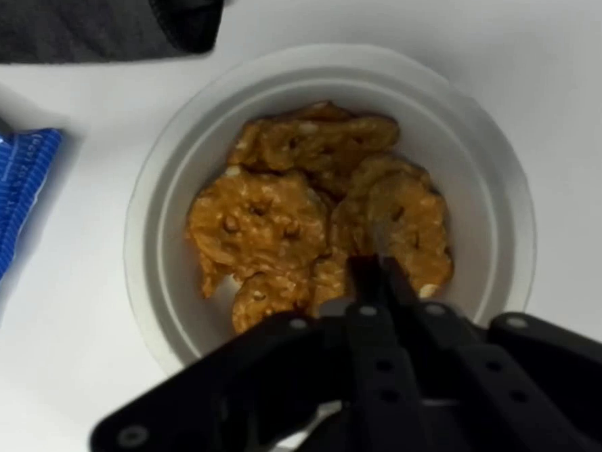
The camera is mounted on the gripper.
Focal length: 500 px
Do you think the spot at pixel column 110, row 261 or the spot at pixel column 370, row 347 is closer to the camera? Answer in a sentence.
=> Between the spot at pixel column 370, row 347 and the spot at pixel column 110, row 261, the nearer to the camera turns out to be the spot at pixel column 370, row 347.
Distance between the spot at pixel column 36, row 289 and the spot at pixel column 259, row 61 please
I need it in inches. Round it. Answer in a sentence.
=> The Euclidean distance from the spot at pixel column 36, row 289 to the spot at pixel column 259, row 61 measures 6 inches.
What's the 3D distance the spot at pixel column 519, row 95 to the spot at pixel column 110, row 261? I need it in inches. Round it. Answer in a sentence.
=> Measured point to point, the spot at pixel column 519, row 95 and the spot at pixel column 110, row 261 are 8 inches apart.
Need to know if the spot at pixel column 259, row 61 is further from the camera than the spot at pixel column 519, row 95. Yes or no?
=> No.
